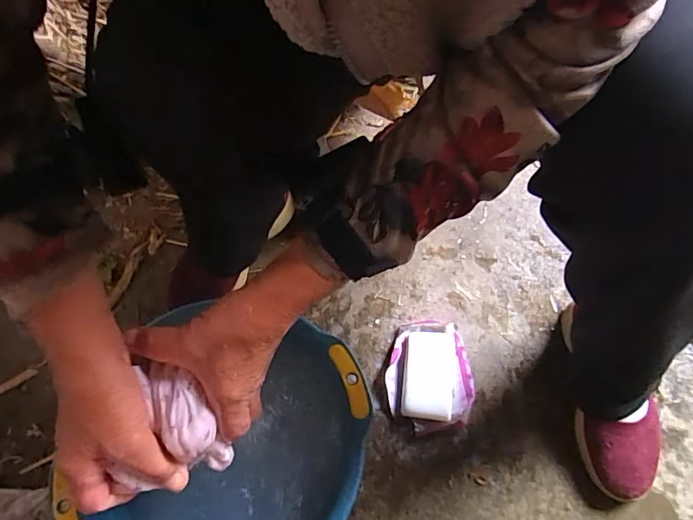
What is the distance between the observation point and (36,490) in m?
0.593

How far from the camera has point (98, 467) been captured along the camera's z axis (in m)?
0.325

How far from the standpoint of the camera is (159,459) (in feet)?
1.099

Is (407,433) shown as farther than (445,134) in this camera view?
Yes

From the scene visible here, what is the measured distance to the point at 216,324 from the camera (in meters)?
0.319

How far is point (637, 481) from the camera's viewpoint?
0.521m

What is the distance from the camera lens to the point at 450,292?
0.670 meters

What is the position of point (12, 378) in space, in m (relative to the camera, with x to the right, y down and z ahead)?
(-0.443, 0.158, 0.655)

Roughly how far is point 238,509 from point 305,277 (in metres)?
0.338

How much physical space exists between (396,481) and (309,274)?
0.383 meters

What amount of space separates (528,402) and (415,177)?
1.479 feet

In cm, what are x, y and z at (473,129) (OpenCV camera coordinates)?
(7.3, -7.5, 26.8)

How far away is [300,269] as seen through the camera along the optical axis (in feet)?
1.015

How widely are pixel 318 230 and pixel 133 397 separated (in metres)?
0.169

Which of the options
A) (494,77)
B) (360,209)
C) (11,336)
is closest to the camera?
(494,77)

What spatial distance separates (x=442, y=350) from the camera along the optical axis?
2.063 ft

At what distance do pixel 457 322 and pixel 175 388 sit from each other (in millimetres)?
416

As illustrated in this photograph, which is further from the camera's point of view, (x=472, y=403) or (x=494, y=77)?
(x=472, y=403)

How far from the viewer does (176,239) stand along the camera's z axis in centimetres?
74.1

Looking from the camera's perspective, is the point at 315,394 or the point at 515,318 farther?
the point at 515,318

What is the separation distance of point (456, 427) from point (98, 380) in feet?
1.379

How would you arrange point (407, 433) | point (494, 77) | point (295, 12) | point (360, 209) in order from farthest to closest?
point (407, 433), point (360, 209), point (494, 77), point (295, 12)

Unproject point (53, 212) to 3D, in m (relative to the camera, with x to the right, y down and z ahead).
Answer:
(-0.184, -0.030, 0.309)
